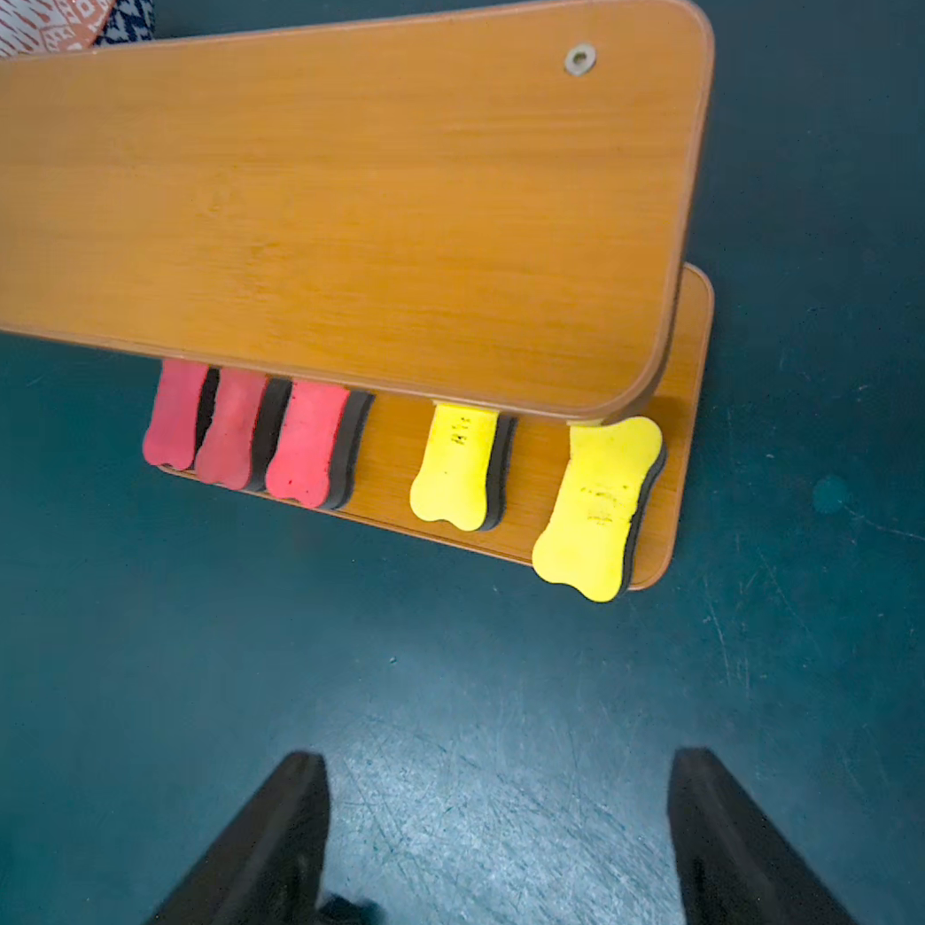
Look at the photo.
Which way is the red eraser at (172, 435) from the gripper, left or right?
The answer is left.
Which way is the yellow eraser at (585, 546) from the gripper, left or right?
The answer is right.
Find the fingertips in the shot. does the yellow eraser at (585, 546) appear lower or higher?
In the shot, the yellow eraser at (585, 546) appears higher than the fingertips.
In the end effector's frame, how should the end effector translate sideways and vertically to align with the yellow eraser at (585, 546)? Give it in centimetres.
The gripper should go 3.8 centimetres right and 4.8 centimetres down.
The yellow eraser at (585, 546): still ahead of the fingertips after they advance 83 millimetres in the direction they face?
yep
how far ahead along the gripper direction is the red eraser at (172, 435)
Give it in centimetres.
22.9 centimetres along the approach axis.
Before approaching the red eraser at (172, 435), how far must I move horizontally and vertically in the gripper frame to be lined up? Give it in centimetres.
The sideways and vertical offset from the gripper's axis to the red eraser at (172, 435) is 17.1 centimetres left and 4.6 centimetres down.
